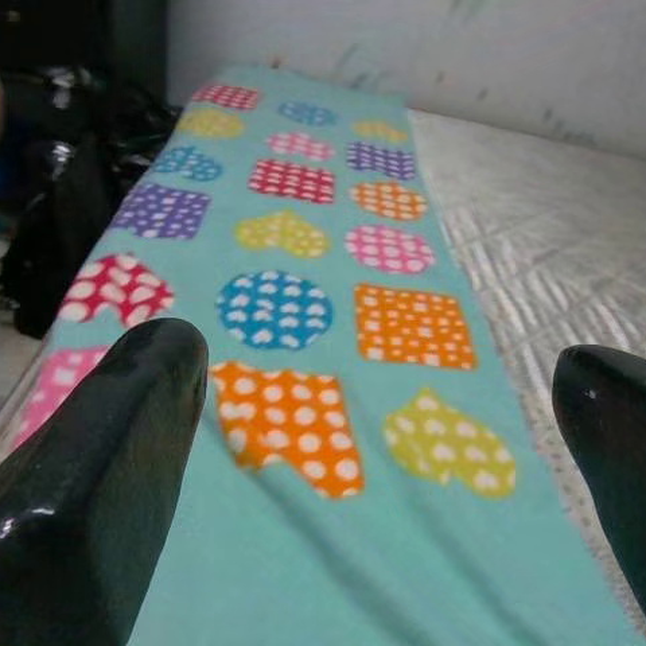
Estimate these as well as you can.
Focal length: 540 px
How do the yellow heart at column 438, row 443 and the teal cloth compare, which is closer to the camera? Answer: the teal cloth
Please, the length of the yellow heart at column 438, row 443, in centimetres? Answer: 12.3 cm
